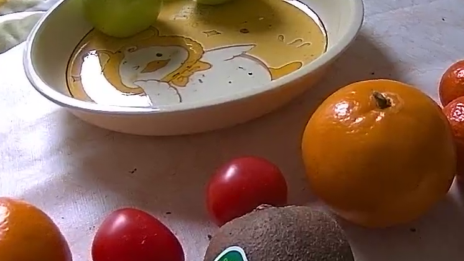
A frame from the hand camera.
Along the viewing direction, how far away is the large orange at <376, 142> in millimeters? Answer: The camera is 161 millimetres from the large orange at <376, 142>.
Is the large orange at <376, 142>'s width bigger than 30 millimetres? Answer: yes
